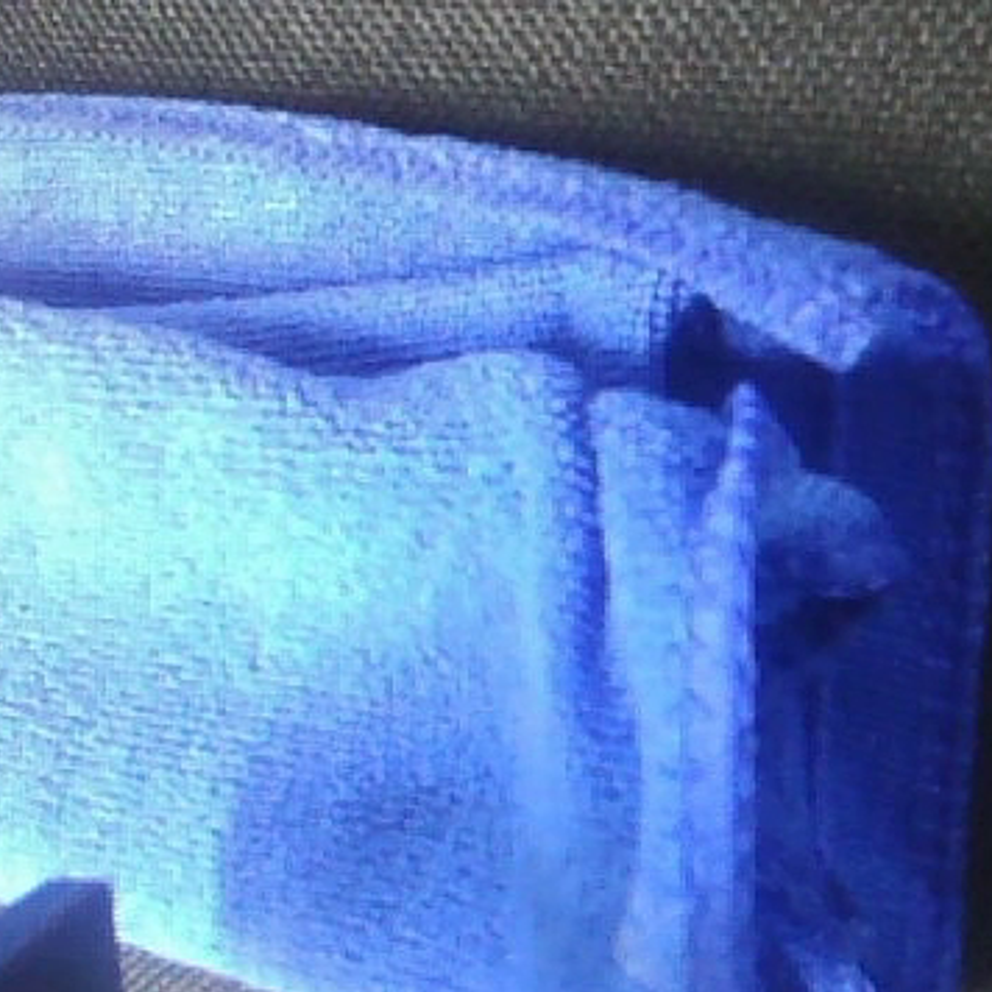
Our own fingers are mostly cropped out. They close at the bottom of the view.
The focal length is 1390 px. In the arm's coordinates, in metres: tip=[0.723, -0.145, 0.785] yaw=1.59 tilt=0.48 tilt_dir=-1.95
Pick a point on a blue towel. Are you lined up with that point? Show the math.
Blue towel: pixel (424, 558)
Where the gripper would land: (720, 851)
Offset right in the image ≈ -0.019 m
Offset up in the image ≈ 0.035 m
Image right, in the arm's axes = (cos(yaw), sin(yaw)) = (cos(1.59), sin(1.59)) = (-0.019, 1.000)
Image up, in the arm's axes = (-sin(yaw), cos(yaw)) = (-1.000, -0.019)
Move = offset right · image right + offset up · image up = -0.019 · (-0.019, 1.000) + 0.035 · (-1.000, -0.019) = (-0.035, -0.020) m
Target = tip + move = (0.723, -0.145) + (-0.035, -0.020) = (0.688, -0.165) m
Length of the move = √((-0.035)² + (-0.020)²) = 0.040 m
Lined up (within 0.02 m)? 0.040 ≥ 0.02, so no
